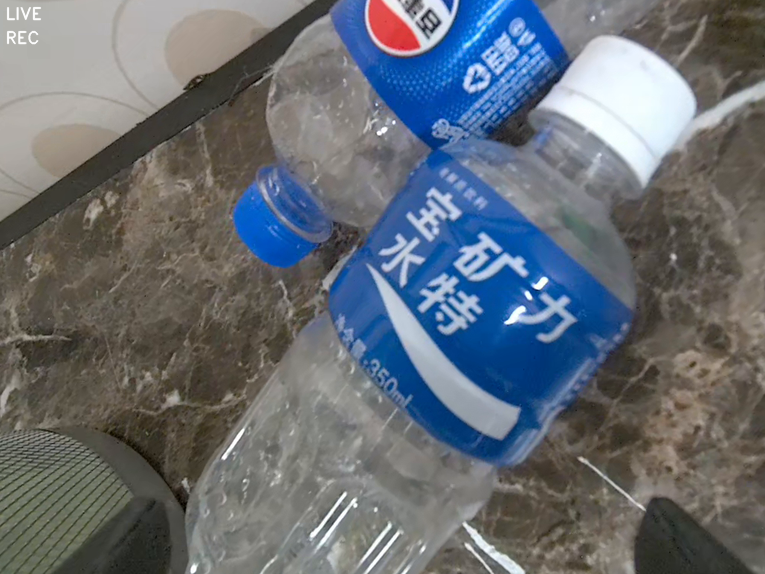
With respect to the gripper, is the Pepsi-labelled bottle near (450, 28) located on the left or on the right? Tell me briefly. Right, as far as I can tell.
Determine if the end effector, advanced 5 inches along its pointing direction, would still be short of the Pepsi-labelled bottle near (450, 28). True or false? false
